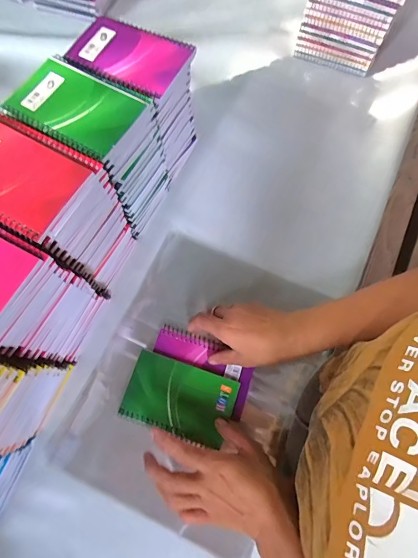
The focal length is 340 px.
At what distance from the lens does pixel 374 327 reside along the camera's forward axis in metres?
0.33

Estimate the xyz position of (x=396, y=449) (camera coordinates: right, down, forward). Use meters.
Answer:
(0.111, 0.100, 0.203)

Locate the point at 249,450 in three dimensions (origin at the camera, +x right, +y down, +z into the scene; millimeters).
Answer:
(43, 180, 364)

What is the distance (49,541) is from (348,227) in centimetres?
54.6

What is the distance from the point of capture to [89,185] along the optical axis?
321 millimetres

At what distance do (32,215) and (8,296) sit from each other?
0.239ft

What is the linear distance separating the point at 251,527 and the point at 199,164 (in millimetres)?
457

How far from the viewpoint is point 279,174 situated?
52.6cm

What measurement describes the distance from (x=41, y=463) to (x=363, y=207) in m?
0.55

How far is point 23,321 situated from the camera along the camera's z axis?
30.9 centimetres

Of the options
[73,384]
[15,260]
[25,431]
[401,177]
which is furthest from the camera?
[401,177]

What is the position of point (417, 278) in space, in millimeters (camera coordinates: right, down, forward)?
(198, -1, 323)

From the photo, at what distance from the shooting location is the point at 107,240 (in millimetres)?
408

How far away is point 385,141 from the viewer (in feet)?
1.80

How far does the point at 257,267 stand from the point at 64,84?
1.037 feet

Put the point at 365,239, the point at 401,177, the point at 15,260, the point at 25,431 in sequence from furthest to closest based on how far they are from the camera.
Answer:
the point at 401,177 > the point at 365,239 > the point at 25,431 > the point at 15,260

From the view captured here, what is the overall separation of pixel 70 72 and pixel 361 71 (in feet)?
1.59

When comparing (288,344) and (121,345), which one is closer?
(288,344)

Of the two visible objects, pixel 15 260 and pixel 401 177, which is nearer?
pixel 15 260

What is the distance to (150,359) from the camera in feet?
1.43

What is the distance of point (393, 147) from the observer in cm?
54.5

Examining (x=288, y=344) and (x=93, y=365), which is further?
(x=93, y=365)

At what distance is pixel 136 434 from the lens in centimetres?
42.0
